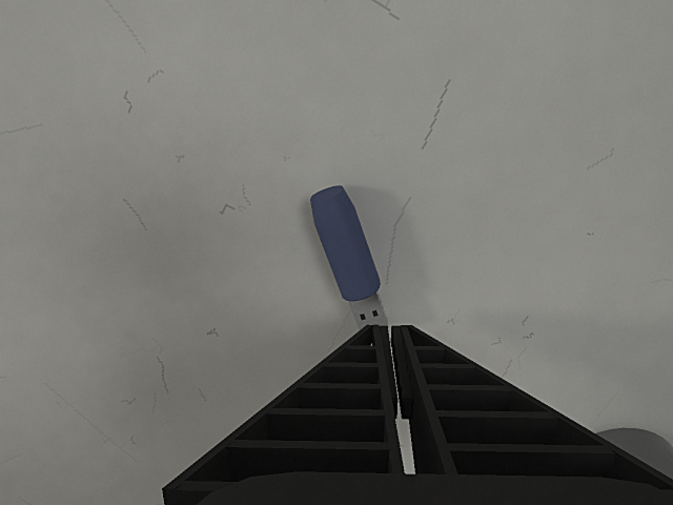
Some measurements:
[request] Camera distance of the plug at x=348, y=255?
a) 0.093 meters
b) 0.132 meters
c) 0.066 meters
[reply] b)
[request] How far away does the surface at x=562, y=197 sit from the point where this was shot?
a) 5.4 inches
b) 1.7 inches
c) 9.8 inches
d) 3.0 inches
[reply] a)
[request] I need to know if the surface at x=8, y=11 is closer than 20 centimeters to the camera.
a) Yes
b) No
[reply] a)
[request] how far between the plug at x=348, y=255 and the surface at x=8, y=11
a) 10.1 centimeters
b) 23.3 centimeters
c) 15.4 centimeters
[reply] a)
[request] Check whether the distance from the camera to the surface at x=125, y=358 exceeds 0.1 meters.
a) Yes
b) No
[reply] a)
